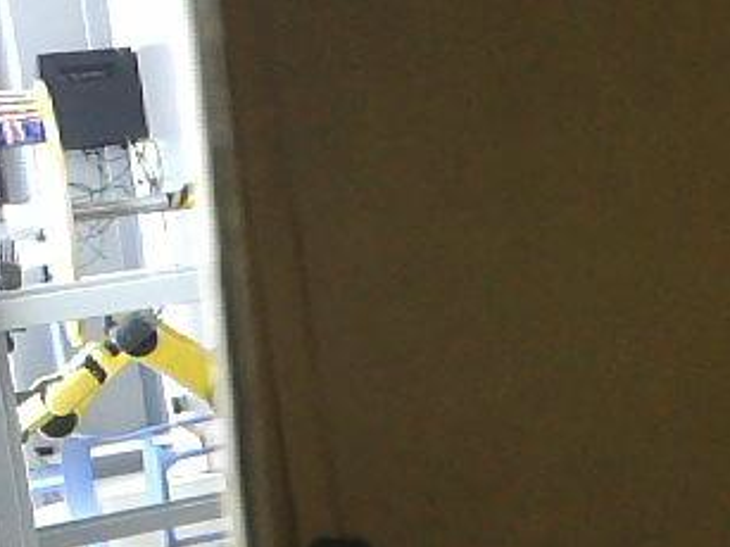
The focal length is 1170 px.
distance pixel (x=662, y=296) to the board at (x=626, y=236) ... 0.9 centimetres.
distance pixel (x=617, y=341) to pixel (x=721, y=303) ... 1.6 centimetres.
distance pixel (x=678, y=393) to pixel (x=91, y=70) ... 392.8 centimetres.
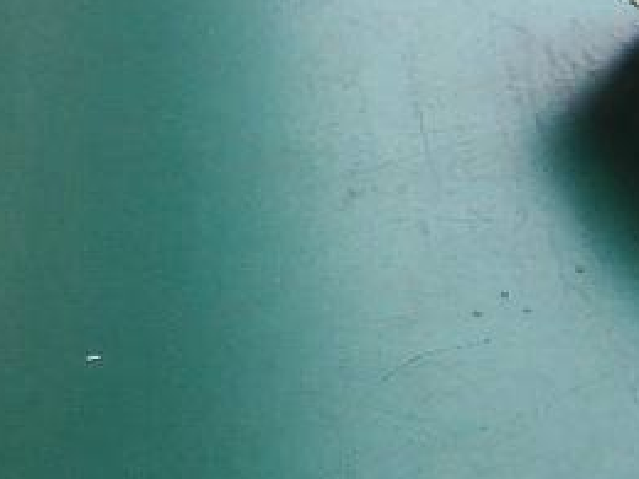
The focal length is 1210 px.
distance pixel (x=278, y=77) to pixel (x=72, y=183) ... 10.2 centimetres.
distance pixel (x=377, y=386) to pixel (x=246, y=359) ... 4.3 centimetres.
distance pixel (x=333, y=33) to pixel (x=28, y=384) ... 23.3 centimetres.
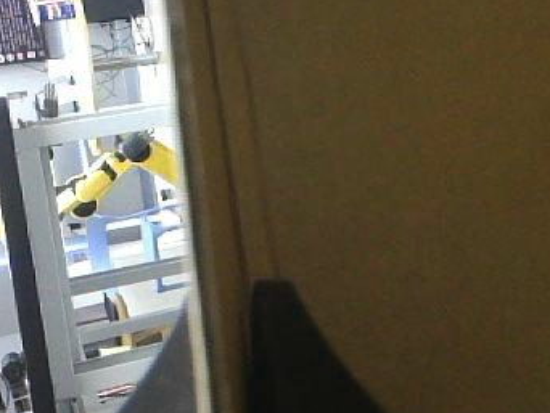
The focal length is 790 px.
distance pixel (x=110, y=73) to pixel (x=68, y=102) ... 25.4 centimetres.
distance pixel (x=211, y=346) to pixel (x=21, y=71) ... 460.2 centimetres.
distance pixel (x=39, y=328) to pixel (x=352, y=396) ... 157.0 centimetres.
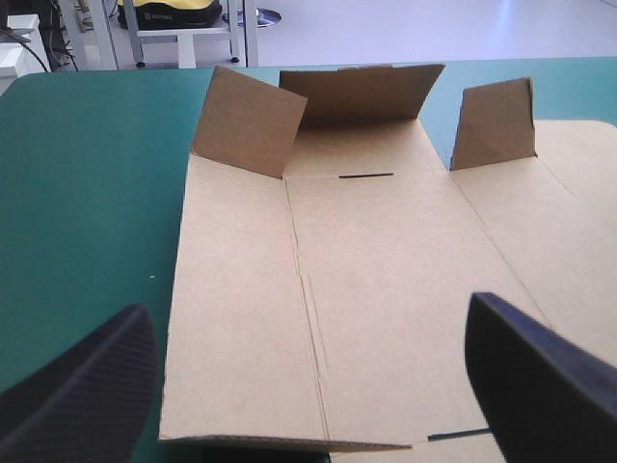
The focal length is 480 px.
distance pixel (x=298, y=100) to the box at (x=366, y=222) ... 13.9 centimetres.
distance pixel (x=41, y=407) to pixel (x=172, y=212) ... 39.2 centimetres.
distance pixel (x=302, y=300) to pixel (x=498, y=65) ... 59.8 centimetres.
